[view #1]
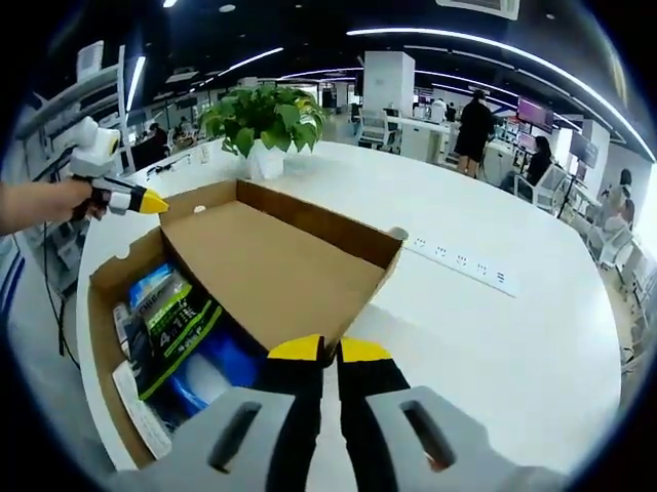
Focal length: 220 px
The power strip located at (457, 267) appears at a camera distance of 31.3 cm.
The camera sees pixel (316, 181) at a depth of 58.9 cm.
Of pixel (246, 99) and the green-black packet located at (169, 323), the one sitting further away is pixel (246, 99).
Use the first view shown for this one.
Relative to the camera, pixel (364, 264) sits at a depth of 23.0 cm.
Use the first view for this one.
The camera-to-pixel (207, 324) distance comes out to 14.8 cm.
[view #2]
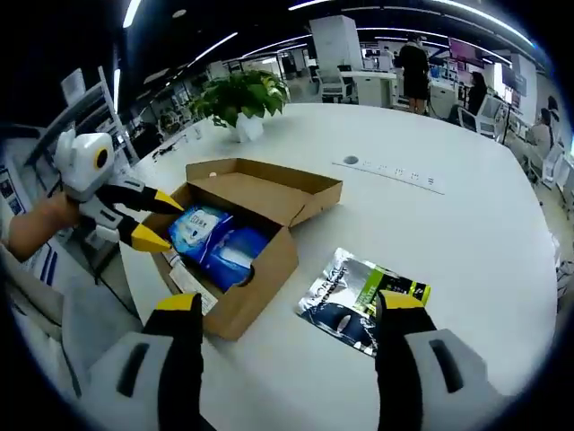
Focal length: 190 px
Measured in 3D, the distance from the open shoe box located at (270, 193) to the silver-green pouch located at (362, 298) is 23.7 cm.
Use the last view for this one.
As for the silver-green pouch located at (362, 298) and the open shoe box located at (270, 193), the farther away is the open shoe box.
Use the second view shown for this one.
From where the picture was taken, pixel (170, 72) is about 406.9 cm away.
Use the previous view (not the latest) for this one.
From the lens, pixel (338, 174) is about 63.4 cm away.
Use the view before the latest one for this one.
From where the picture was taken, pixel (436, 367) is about 18.7 cm away.
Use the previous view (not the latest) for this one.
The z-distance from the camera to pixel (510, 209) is 50.4 cm.
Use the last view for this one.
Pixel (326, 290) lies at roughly 24.1 cm from the camera.
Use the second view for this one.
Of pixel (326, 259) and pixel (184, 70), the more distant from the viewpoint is pixel (184, 70).
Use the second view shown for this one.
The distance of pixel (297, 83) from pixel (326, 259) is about 594.8 cm.
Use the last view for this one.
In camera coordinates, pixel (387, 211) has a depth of 31.4 cm.
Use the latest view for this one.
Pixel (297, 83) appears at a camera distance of 474.1 cm.
